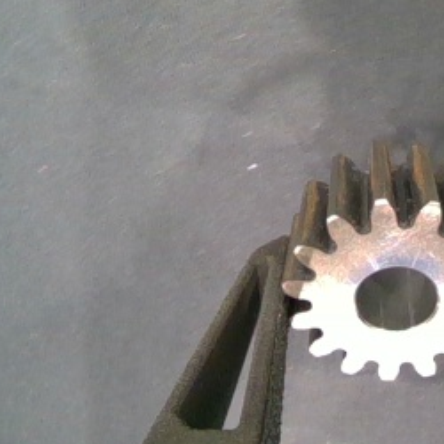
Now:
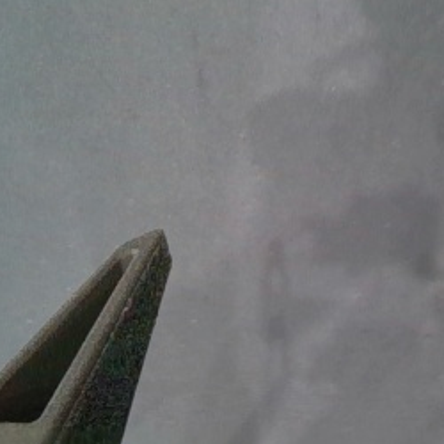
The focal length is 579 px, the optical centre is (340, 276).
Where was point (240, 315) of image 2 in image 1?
out of view
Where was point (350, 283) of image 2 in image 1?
[56, 281]
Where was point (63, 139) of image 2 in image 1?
out of view
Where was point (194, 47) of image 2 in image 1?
out of view
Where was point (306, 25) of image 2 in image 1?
out of view
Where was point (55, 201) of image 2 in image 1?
out of view
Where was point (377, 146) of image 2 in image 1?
out of view
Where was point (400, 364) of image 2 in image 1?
hidden
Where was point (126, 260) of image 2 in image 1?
on the gripper
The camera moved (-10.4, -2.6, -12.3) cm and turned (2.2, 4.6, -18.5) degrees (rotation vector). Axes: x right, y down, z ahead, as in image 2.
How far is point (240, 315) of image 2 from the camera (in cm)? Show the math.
In image 1: out of view, so can't triangulate
Estimated depth: about 31.3 cm
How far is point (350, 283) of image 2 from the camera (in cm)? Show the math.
In image 1: (56, 281)
Lens distortion: small
Without the rotation = (56, 281) rotated by (-2.2, -4.6, 18.5) degrees = (8, 202)
Disparity in x = 8 - 350 = -342 px
Pixels from centre = 8 - 340 = -332 px
Depth = (focal length * move right - pixels from centre * move ahead) / disparity = (579 * (-10.4) - (-332) * (-12.3)) / (-342) = (-6021.6 - 4083.6) / (-342) = -10105.2 / (-342) = 29.5 cm
